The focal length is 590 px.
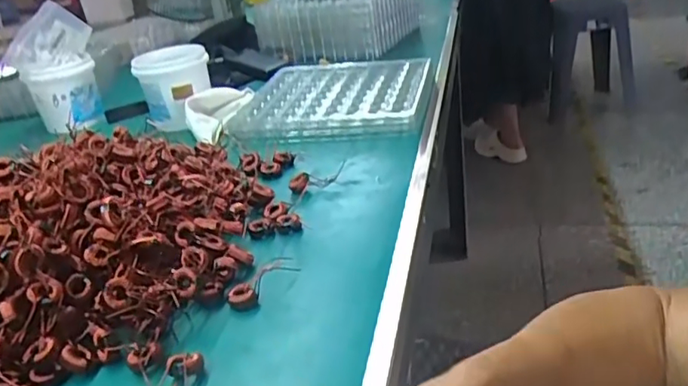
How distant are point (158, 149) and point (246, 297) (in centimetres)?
24.4

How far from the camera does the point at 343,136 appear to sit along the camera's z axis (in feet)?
2.742

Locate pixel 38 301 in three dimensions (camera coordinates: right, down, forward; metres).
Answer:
(-0.244, 0.086, 0.474)

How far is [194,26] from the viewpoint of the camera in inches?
57.13

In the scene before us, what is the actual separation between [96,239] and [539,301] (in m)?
1.325

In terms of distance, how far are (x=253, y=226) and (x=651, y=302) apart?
39.5 cm

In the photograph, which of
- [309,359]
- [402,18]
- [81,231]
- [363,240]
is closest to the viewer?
[309,359]

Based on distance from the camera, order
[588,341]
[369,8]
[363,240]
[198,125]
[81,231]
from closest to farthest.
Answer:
[588,341], [81,231], [363,240], [198,125], [369,8]

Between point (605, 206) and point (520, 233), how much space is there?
1.292ft

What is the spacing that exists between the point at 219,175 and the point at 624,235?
1528 millimetres

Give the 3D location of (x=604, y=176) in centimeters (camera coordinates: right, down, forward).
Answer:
(97.5, -6.3, 222.0)

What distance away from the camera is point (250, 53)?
47.02 inches

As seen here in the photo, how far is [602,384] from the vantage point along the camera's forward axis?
0.342 m

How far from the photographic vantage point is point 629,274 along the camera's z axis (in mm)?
1678

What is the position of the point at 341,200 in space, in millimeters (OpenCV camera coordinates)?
(-3, 9, 692)

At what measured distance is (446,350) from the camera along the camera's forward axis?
124.6 centimetres

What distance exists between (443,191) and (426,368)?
498 mm

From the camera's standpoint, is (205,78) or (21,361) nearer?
(21,361)

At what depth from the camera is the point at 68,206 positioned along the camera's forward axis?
22.12 inches

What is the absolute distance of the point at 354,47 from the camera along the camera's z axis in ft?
3.762

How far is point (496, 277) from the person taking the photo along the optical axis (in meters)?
1.634

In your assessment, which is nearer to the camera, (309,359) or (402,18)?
(309,359)

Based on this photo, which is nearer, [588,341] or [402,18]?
[588,341]
